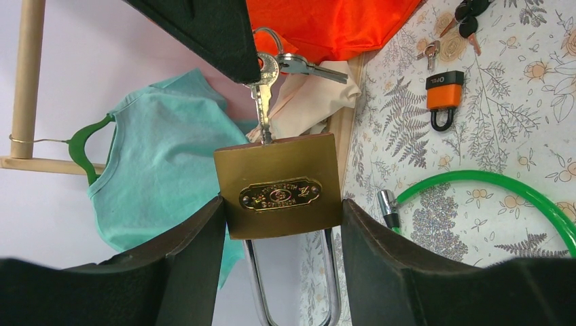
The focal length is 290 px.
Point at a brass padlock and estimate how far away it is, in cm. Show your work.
Location: (280, 184)
Endpoints: (223, 197), (338, 184)
Span in the image = √((338 - 223)² + (197 - 184)²) = 116 px
True span ≈ 5.4 cm
Distance from the camera = focal length × true span / span in the image = 290 × 5.4 / 116 = 13.5 cm
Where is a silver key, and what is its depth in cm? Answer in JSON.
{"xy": [263, 88], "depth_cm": 13.7}
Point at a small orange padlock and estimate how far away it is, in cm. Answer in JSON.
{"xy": [444, 95], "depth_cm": 36.1}
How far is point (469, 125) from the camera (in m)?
0.348
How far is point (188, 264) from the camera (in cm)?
8.3
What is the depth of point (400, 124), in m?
0.456
